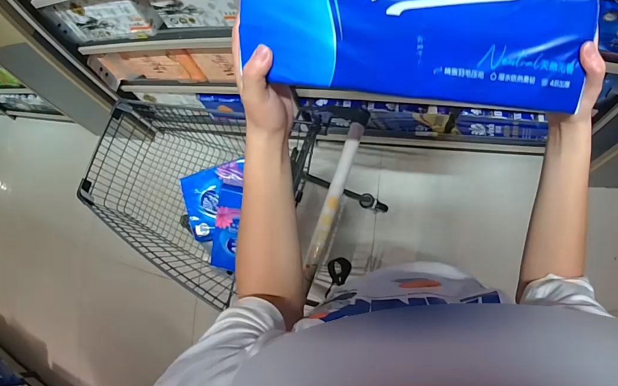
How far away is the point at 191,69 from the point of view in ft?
4.118

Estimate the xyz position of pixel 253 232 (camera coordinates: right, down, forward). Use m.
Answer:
(-0.064, 0.047, 0.423)

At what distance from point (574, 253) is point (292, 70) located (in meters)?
0.389

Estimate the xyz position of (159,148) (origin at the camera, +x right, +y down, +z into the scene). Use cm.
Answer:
(-55.4, -14.4, 125.7)

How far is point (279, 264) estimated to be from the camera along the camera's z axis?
0.436 meters

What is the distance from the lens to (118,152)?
110.0 centimetres

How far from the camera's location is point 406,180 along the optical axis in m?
1.535

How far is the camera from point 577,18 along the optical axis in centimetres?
21.8

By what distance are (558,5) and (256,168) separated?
0.338m

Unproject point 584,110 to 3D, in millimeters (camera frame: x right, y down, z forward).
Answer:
(263, -68, 270)

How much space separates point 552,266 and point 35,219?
2.296 m

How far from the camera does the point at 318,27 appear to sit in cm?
28.1

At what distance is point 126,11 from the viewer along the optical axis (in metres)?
0.976

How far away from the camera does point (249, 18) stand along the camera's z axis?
11.39 inches

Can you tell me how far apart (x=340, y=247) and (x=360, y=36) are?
1.336 meters

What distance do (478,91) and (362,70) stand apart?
0.104m

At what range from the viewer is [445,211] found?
143.2 centimetres
